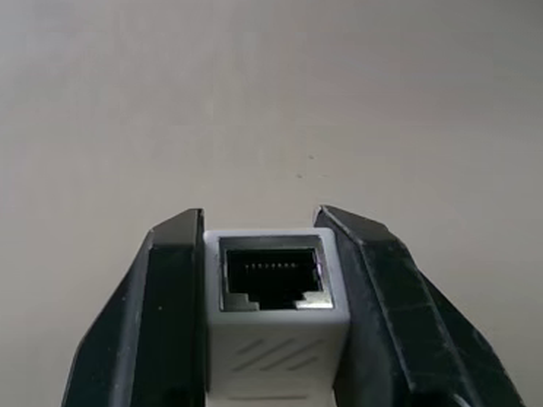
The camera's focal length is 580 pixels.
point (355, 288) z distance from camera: 3.0in.
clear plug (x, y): No clear plug visible.
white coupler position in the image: (272, 299)
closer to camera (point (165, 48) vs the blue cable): Not in the image.
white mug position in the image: White mug not found.
